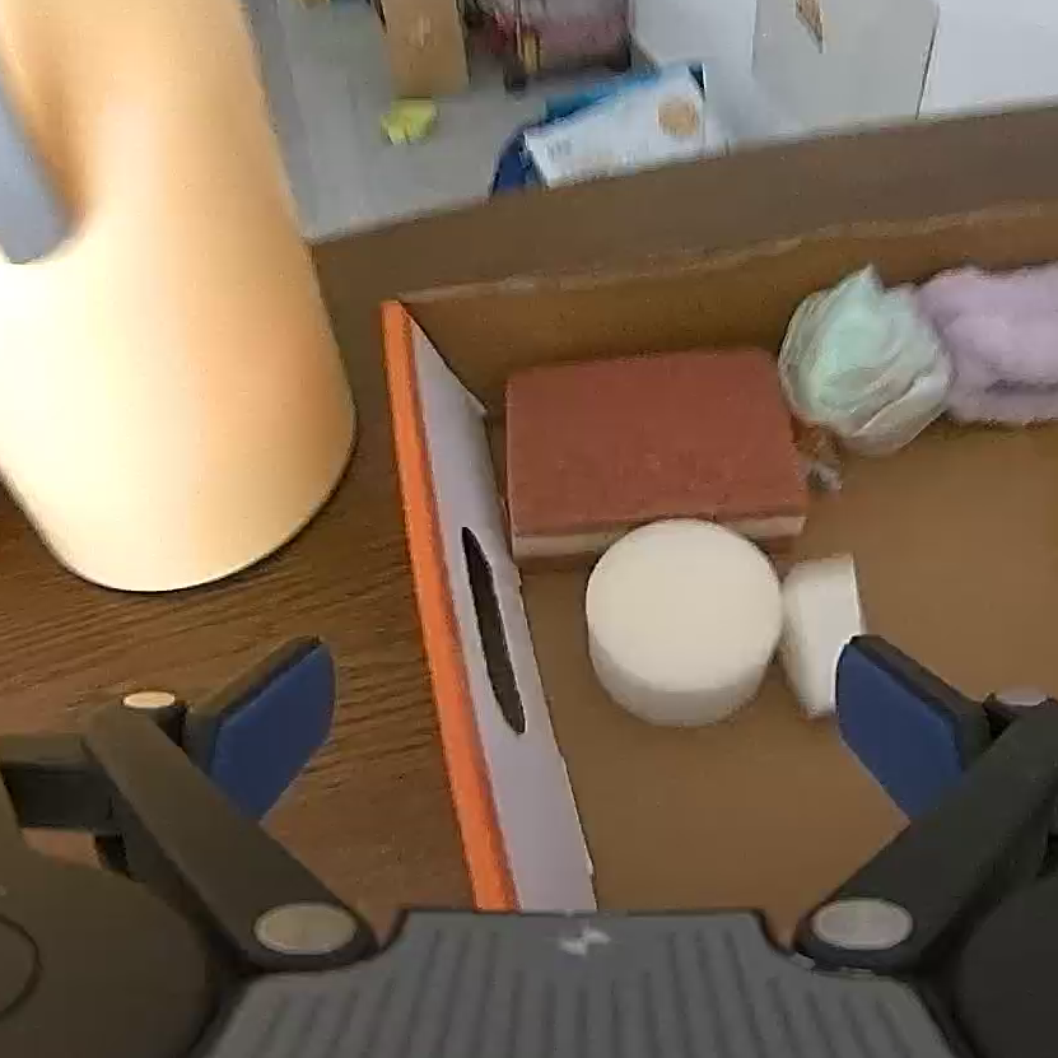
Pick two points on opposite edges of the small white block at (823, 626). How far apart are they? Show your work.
Physical size ≈ 4.9 cm
Endpoints: (822, 717), (825, 559)
Apparent size = √((825 − 822)² + (717 − 559)²) = 158 px
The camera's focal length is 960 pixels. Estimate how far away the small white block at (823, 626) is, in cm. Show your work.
Depth = focal length × physical size / apparent size = 960 × 4.9 / 158 = 29.8 cm
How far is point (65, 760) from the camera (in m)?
0.08
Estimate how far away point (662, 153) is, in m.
1.39
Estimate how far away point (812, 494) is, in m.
0.34
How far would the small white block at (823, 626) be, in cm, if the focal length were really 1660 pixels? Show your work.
Depth = focal length × physical size / apparent size = 1660 × 4.9 / 158 = 51.5 cm
